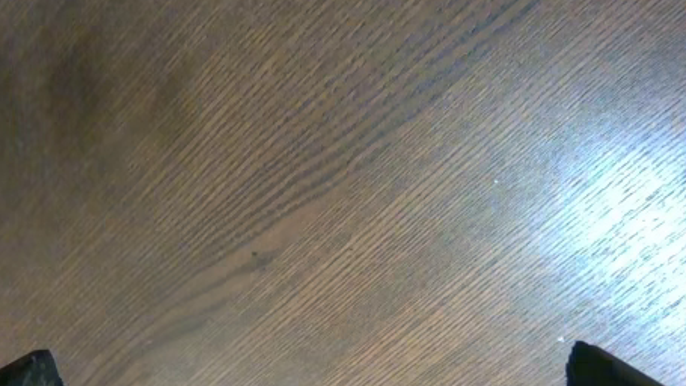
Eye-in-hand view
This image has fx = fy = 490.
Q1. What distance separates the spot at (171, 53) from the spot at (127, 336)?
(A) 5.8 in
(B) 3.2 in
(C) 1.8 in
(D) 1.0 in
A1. A

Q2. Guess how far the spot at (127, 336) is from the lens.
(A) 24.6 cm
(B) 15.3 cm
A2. A

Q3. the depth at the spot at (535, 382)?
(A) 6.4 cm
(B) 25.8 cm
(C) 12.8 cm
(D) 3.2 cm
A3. B

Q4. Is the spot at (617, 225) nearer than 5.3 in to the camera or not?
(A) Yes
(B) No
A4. B

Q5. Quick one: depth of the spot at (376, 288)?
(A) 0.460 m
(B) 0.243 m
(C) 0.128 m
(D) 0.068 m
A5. B

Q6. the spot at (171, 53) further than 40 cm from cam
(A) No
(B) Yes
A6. A

